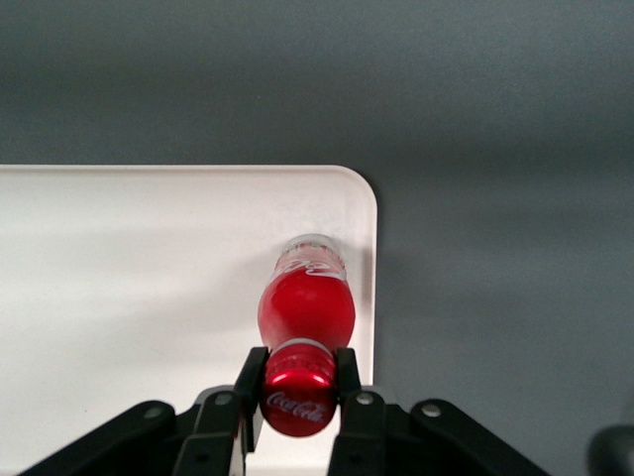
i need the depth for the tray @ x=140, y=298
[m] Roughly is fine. 0.30
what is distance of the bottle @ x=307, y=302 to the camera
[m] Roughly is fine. 0.17
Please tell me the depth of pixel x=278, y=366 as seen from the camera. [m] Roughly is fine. 0.12
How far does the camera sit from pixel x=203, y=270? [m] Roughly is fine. 0.30
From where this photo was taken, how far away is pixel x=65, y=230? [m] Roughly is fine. 0.29
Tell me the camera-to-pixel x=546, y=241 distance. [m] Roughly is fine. 0.31
